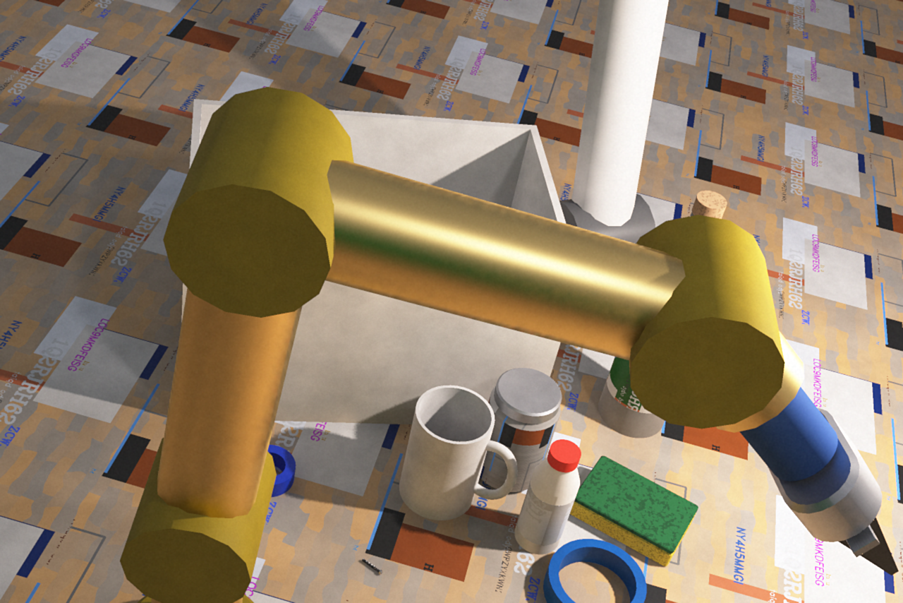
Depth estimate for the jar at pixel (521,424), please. It's about 4.0 ft away.
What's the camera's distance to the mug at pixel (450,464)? The mug at pixel (450,464) sits about 3.9 ft away.
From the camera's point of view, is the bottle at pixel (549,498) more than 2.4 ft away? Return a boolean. true
